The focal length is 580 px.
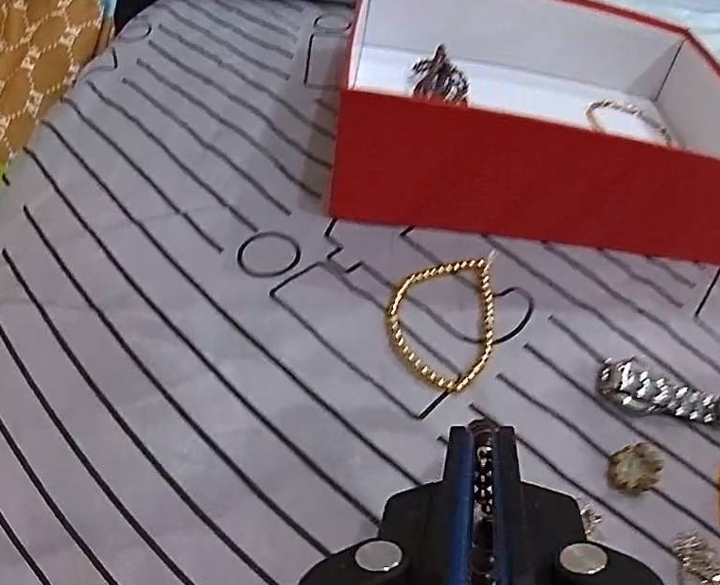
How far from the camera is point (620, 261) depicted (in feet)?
0.85

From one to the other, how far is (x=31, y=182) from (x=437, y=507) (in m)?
0.26

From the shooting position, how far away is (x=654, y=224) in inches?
9.66

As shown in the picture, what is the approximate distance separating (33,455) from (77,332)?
0.168ft

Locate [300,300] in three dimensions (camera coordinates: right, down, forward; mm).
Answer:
(-23, 3, 226)

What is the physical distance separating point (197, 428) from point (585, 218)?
0.19m

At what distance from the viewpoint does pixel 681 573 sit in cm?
16.3

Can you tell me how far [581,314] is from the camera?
0.771ft

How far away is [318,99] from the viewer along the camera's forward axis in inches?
12.58

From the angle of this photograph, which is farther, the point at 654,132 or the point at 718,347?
the point at 654,132

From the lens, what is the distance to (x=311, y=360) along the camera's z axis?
0.21m

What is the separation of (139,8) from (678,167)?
41.5 centimetres

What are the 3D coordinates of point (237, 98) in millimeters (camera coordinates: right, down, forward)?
(-72, -108, 312)

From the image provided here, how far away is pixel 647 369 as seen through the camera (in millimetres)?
217

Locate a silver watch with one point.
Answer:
[680,402]

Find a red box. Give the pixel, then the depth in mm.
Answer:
(557, 194), 238 mm

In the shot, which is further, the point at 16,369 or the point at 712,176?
the point at 712,176

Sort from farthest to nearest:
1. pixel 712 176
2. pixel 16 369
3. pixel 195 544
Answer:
pixel 712 176 > pixel 16 369 > pixel 195 544

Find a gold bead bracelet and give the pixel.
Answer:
[439, 326]

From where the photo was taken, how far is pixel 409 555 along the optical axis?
0.07m
